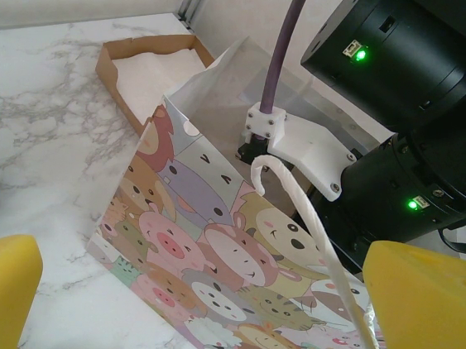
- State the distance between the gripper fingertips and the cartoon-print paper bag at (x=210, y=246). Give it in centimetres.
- about 13.3 cm
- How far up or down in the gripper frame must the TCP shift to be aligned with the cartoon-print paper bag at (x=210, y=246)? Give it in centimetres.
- down: 9.3 cm
